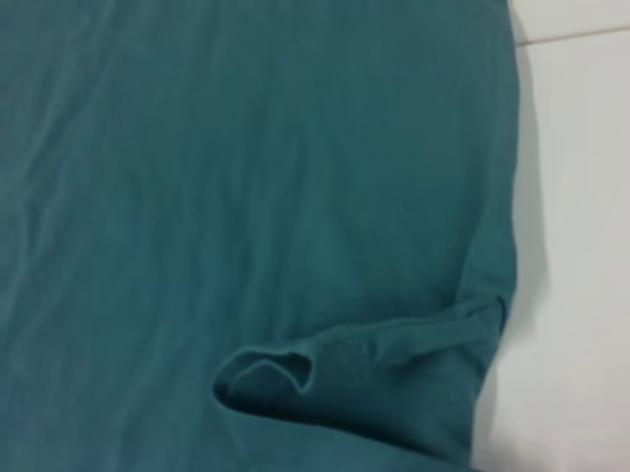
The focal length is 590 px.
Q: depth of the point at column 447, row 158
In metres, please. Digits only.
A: 0.273
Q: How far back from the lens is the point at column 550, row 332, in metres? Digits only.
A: 0.227
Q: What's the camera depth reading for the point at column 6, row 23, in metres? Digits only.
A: 0.420
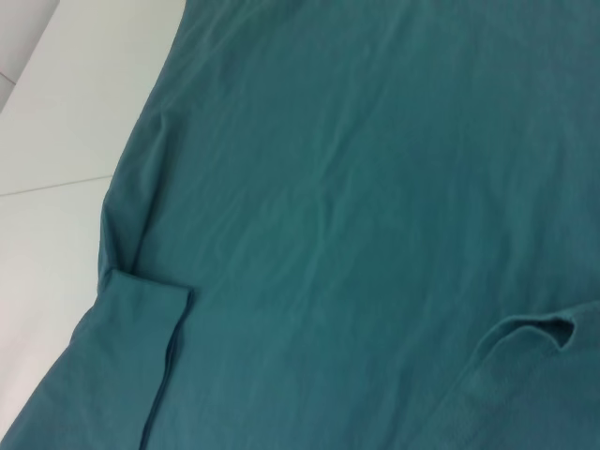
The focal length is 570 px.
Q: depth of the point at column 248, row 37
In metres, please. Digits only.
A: 0.571
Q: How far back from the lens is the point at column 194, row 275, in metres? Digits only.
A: 0.442
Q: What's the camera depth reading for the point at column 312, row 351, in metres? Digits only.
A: 0.349
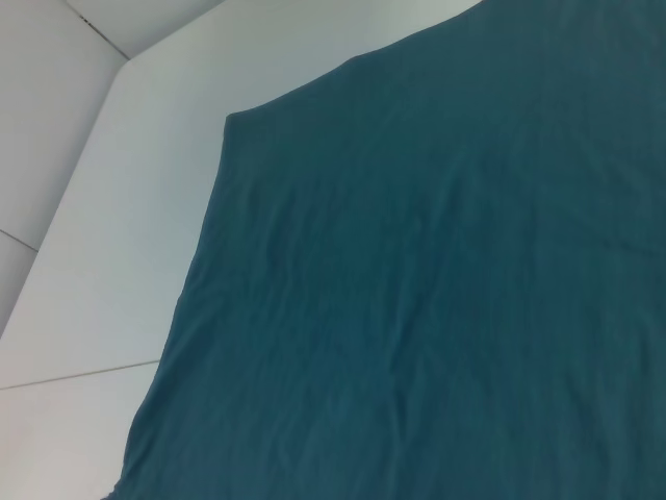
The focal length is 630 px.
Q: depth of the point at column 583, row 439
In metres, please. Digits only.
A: 0.333
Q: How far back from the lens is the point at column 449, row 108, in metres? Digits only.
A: 0.535
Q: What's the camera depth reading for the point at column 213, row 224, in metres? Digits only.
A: 0.666
